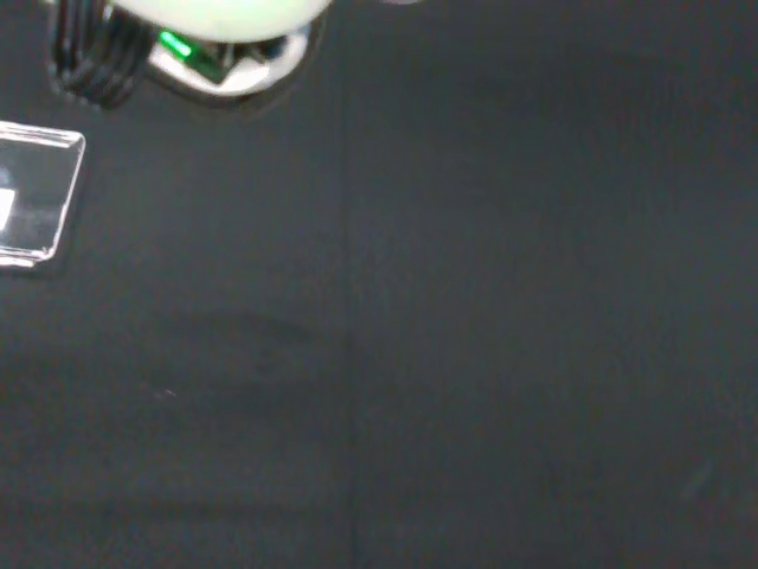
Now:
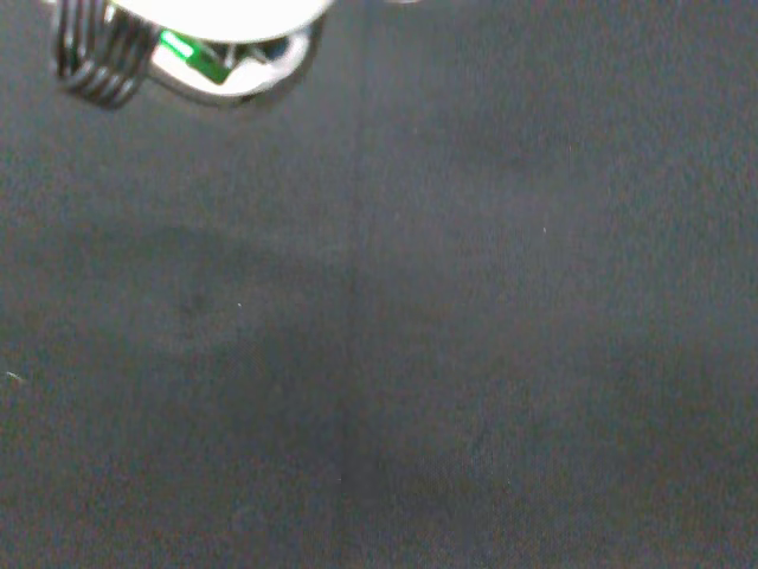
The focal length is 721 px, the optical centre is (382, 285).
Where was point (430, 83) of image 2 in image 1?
[388, 233]
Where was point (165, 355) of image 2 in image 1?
[252, 381]
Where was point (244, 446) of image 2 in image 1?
[300, 429]
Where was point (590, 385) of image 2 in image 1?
[484, 396]
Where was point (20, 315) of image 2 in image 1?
[170, 361]
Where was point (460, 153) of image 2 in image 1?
[407, 272]
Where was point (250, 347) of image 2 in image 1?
[298, 377]
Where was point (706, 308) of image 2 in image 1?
[545, 356]
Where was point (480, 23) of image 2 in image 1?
[414, 199]
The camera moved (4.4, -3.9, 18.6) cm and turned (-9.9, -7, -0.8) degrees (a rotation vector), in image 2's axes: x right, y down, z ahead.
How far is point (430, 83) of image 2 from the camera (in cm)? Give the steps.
Same point in image 1: (388, 233)
Lens distortion: small
With the camera's turn undone = (388, 233) rotated by (9.9, 7, 0.8) degrees = (480, 104)
Shift in x = 480 − 430 = 50 px
Pixels from centre = 480 − 382 = 98 px
Depth = (focal length × move right − pixels from centre × move ahead) ÷ shift = (721 × 4.4 − 98 × 18.6) ÷ 50 = (3172.4 − 1822.8) ÷ 50 = 1349.6 ÷ 50 = 27.0 cm
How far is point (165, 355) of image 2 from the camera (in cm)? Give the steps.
Same point in image 1: (252, 381)
Lens distortion: small
With the camera's turn undone = (252, 381) rotated by (9.9, 7, 0.8) degrees = (342, 254)
Shift in x = 342 − 165 = 177 px
Pixels from centre = 342 − 382 = -40 px
Depth = (focal length × move right − pixels from centre × move ahead) ÷ shift = (721 × 4.4 − (-40) × 18.6) ÷ 177 = (3172.4 − (-744)) ÷ 177 = 3916.4 ÷ 177 = 22.1 cm
